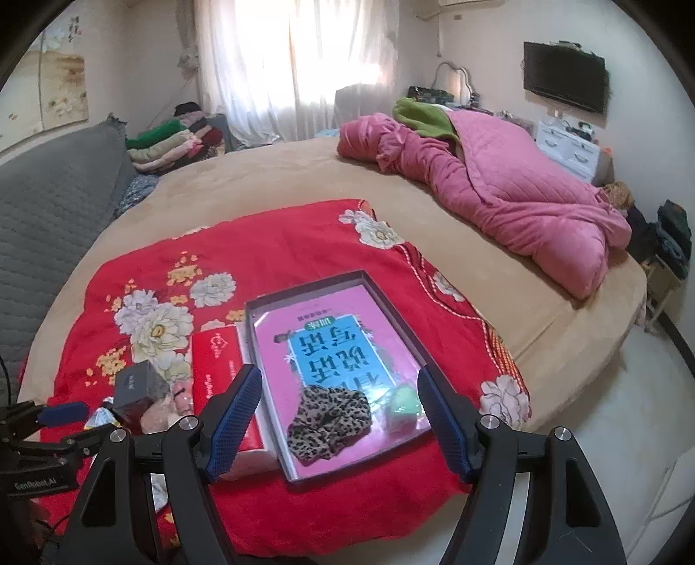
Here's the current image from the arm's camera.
Query: Where in the image can you see a bed?
Result: (269, 187)
